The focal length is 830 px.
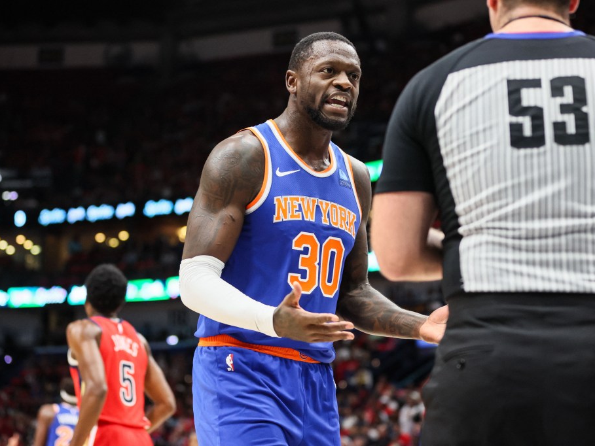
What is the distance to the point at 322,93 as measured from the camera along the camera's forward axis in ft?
12.3

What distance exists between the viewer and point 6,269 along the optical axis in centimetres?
2962

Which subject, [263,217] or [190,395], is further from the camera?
[190,395]

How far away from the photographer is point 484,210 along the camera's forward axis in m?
1.97

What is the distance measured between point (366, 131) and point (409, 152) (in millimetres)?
21665

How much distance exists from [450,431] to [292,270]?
66.6 inches

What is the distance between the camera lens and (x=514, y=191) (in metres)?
1.93

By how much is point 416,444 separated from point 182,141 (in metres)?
18.9

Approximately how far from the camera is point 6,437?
21367 mm

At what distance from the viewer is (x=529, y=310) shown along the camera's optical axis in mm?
1882

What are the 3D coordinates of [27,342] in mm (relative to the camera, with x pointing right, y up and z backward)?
(-9628, -4254, -29534)

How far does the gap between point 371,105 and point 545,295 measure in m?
23.8

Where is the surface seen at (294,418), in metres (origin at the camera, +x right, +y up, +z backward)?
(-0.01, -0.79, -3.33)

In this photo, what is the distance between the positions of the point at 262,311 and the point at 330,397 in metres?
0.77

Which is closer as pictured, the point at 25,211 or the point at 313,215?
the point at 313,215

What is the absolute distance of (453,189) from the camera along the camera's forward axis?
2.04m

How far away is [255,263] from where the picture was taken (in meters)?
3.54

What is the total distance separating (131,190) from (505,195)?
27.0 m

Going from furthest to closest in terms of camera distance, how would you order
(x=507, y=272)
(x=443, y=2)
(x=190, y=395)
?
1. (x=443, y=2)
2. (x=190, y=395)
3. (x=507, y=272)

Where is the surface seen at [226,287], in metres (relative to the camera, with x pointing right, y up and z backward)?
(-0.27, -0.25, -3.15)

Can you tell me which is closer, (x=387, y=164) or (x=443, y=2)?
(x=387, y=164)

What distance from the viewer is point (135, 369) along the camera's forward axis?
18.2ft

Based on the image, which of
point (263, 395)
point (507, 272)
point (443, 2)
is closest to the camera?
point (507, 272)
